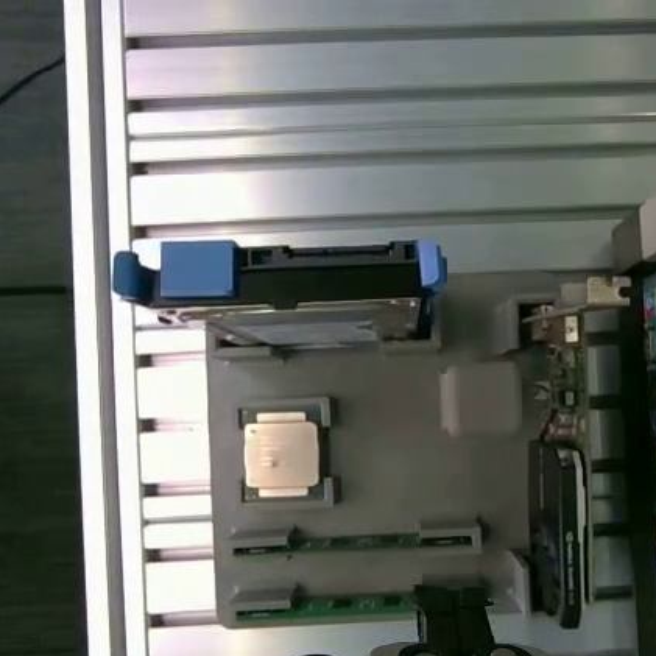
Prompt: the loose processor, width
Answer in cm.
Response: About 4.5 centimetres

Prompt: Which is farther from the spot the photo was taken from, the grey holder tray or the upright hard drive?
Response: The grey holder tray

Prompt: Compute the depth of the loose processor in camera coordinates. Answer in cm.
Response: About 35.6 centimetres

